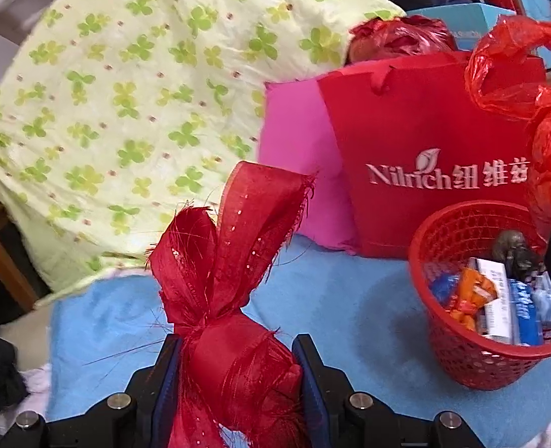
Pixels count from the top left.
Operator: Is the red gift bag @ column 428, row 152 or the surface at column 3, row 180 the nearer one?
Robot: The red gift bag @ column 428, row 152
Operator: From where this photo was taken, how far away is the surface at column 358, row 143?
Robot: 43.2 cm
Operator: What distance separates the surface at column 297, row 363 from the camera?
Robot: 9.9 cm
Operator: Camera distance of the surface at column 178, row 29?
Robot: 89.2 cm
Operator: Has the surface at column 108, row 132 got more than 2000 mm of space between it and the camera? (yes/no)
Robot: No
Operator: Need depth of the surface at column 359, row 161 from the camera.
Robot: 45.0 cm
